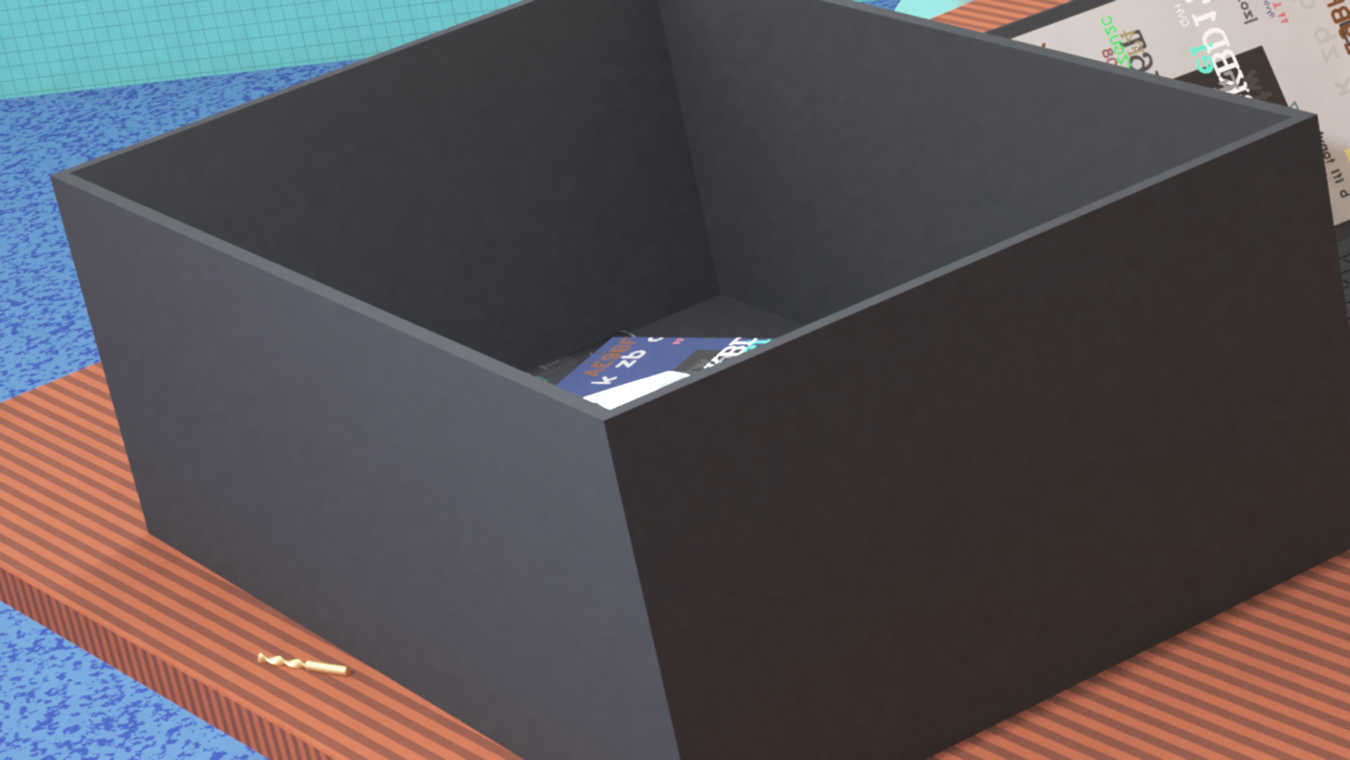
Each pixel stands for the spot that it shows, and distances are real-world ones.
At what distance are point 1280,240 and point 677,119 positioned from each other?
1.949ft

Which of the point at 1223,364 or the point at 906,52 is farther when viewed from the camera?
the point at 906,52

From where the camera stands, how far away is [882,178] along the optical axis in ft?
7.182

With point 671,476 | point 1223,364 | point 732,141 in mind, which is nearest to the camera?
point 671,476

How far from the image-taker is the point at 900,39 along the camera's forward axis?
211.9cm

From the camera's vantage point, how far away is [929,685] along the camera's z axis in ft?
5.888

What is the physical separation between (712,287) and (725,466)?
0.700 meters

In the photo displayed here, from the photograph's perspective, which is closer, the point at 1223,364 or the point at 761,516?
the point at 761,516

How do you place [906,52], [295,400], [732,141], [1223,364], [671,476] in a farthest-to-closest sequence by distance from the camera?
[732,141] > [906,52] > [295,400] > [1223,364] > [671,476]

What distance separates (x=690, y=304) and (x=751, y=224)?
82 millimetres

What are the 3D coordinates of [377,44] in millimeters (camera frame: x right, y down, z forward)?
(-405, -456, 5349)

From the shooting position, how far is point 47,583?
86.88 inches

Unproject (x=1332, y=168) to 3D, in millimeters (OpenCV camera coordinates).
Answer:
(378, -122, 2264)

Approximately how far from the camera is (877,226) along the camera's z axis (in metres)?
2.213

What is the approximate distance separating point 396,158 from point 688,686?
2.053ft

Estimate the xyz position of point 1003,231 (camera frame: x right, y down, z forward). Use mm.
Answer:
(175, -79, 2101)

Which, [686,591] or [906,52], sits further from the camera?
[906,52]

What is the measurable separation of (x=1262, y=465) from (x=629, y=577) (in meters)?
0.346

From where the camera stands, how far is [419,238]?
7.502ft

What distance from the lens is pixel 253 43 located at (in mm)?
5398

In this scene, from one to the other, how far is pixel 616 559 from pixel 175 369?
1.542 ft

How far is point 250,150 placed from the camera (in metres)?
2.216

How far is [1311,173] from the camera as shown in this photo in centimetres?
184.9
